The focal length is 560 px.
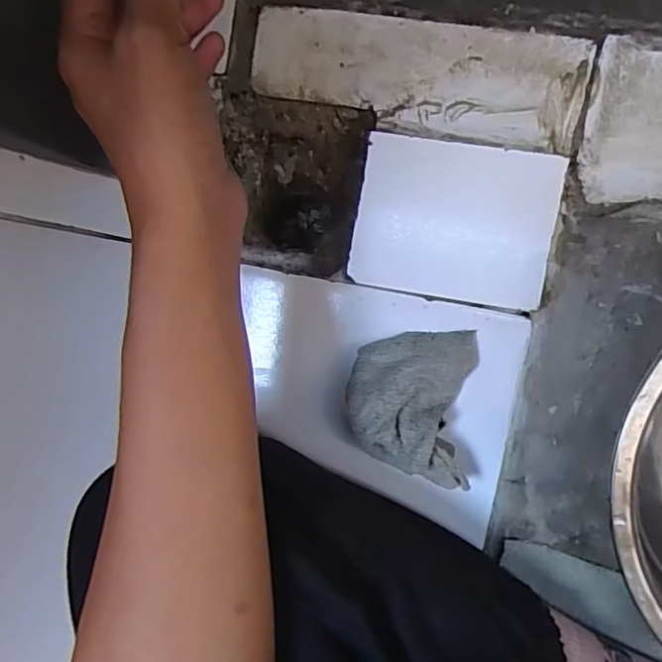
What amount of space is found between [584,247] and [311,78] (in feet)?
0.664

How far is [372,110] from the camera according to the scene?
1.191ft

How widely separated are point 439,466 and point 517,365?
7.9 cm

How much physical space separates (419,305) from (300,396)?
0.318ft

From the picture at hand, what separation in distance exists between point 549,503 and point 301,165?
28.2cm

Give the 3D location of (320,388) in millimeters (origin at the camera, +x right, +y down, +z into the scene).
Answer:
(-7, 37, 361)

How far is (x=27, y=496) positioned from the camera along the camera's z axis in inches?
19.25

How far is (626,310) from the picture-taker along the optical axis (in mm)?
329

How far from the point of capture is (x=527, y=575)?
0.346m

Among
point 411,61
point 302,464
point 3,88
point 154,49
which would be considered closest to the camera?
point 154,49

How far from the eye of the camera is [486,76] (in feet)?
1.144

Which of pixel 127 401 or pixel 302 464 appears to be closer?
pixel 127 401

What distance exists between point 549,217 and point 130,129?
236 millimetres

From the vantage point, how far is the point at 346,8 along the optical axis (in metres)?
0.360

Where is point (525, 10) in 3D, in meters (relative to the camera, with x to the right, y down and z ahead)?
(0.114, -0.187, 0.327)

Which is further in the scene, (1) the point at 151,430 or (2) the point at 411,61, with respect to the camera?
(2) the point at 411,61

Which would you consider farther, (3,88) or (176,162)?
(3,88)

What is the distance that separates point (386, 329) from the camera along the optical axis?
347 millimetres

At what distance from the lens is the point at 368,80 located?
1.188 ft

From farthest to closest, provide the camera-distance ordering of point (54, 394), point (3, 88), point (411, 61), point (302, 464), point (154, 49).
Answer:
1. point (54, 394)
2. point (411, 61)
3. point (302, 464)
4. point (3, 88)
5. point (154, 49)

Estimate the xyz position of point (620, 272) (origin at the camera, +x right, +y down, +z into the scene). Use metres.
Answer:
(0.170, -0.035, 0.328)

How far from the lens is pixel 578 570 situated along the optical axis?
13.66 inches

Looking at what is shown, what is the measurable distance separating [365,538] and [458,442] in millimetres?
100
